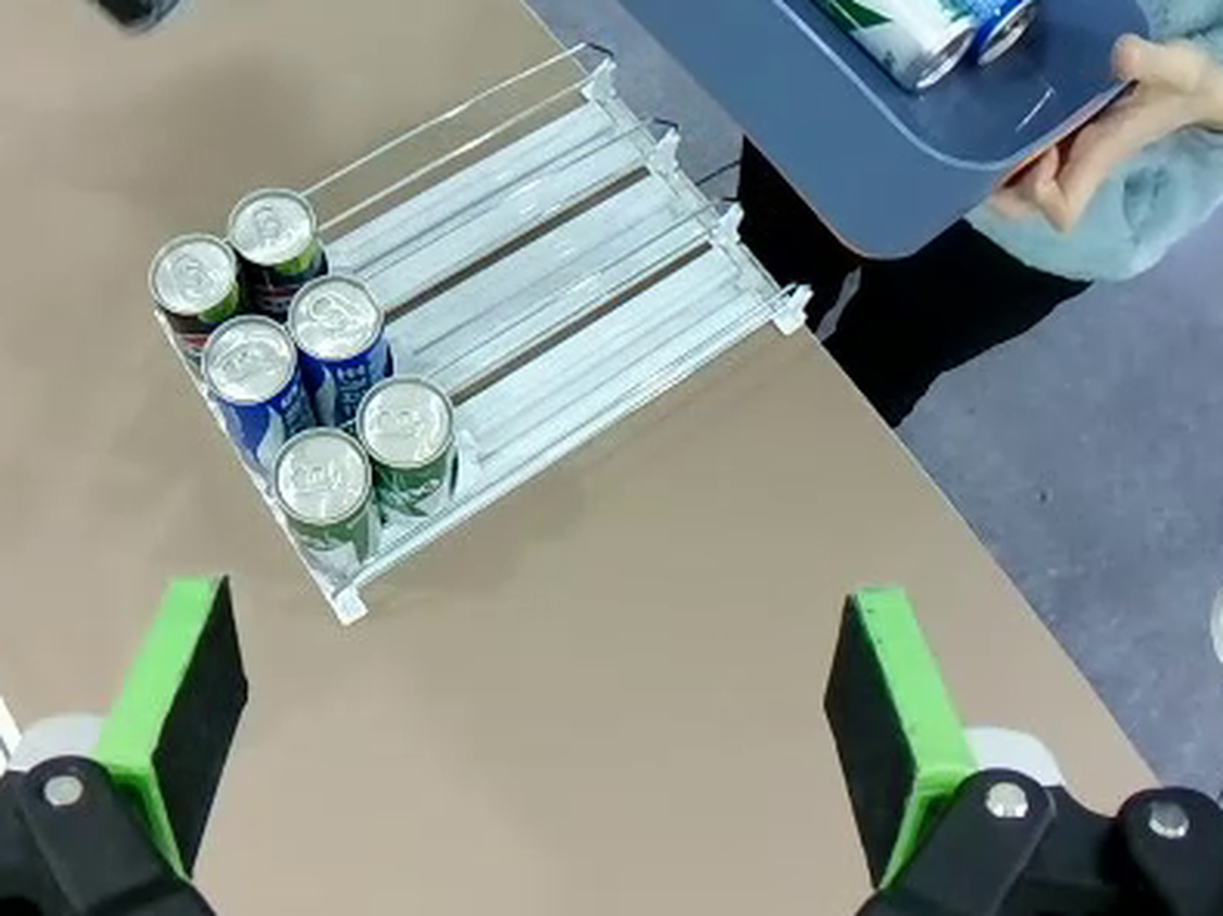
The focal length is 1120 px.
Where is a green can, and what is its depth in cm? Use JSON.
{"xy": [407, 428], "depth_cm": 57.9}
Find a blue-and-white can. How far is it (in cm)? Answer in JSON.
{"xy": [249, 357], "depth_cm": 58.7}
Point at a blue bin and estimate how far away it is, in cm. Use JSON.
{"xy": [887, 162], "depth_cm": 49.6}
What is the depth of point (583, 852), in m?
0.615
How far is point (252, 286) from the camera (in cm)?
66.8
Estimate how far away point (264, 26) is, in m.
0.858
